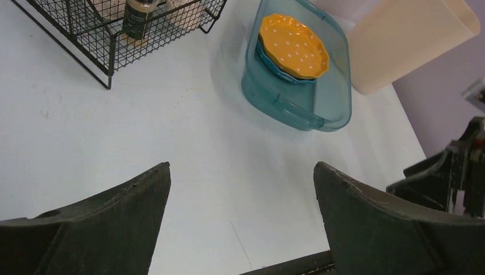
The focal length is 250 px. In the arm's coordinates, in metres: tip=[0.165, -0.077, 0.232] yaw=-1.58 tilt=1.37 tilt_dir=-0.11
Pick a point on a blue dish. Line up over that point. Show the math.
Blue dish: at (285, 77)
Spot straight below the gripper: (166, 222)
Error right in the image ~ 0.218 m
Error up in the image ~ 0.327 m
Image right, in the arm's axes = (cos(yaw), sin(yaw)) = (cos(-1.58), sin(-1.58)) = (-0.009, -1.000)
Image up, in the arm's axes = (-sin(yaw), cos(yaw)) = (1.000, -0.009)
Move = error right * image right + error up * image up = 0.218 * (-0.009, -1.000) + 0.327 * (1.000, -0.009) = (0.325, -0.221) m
Goal = tip + move = (0.165, -0.077) + (0.325, -0.221) = (0.490, -0.298) m
Length of the move = sqrt(0.325**2 + (-0.221)**2) = 0.393 m
Already lined up (within 0.02 m)? 0.393 >= 0.02, so no
